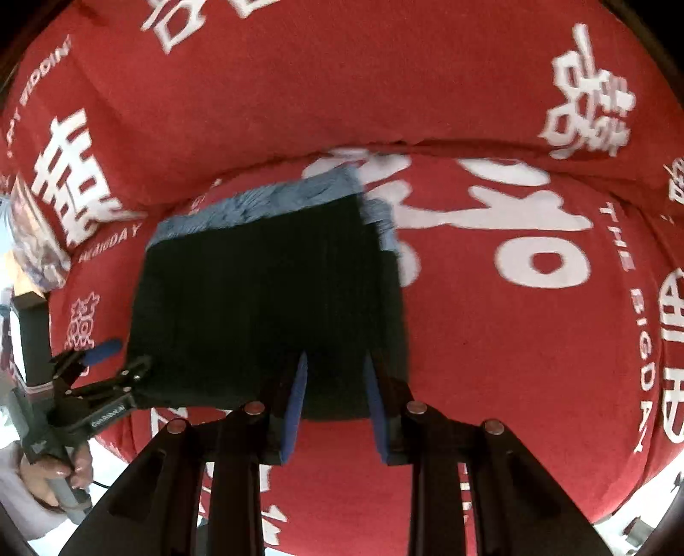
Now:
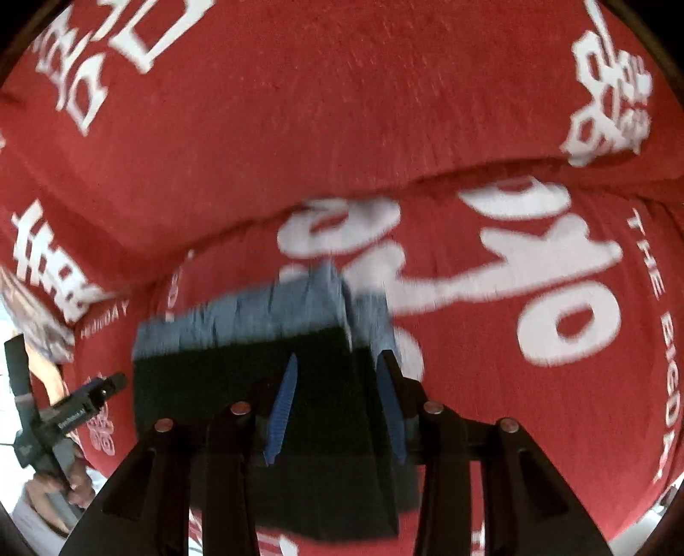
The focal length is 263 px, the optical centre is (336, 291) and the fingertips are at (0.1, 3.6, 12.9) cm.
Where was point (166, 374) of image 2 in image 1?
[186, 257]
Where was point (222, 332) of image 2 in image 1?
[255, 210]
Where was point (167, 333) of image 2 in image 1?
[193, 219]
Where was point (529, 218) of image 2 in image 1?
[512, 184]
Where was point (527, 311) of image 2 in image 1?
[506, 245]
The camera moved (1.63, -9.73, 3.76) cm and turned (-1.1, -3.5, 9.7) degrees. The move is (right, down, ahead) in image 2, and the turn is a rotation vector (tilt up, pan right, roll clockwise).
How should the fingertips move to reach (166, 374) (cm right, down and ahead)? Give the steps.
Match in image 1: (186, 257)
Lens distortion: too large to triangulate
Estimated depth ≈ 19.9 cm
Right of the camera ≈ -15.9 cm
Down from the camera ≈ 7.8 cm
Offset = (right, down, depth) − fingertips = (-15.9, 7.8, 19.9) − (0.1, 3.6, 12.9) = (-16.0, 4.2, 7.0) cm
Between the fingers? no
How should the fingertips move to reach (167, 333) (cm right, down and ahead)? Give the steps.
Match in image 1: (193, 219)
Lens distortion: too large to triangulate
Estimated depth ≈ 21.2 cm
Right of the camera ≈ -16.1 cm
Down from the camera ≈ 4.0 cm
Offset = (right, down, depth) − fingertips = (-16.1, 4.0, 21.2) − (0.1, 3.6, 12.9) = (-16.2, 0.4, 8.3) cm
Between the fingers? no
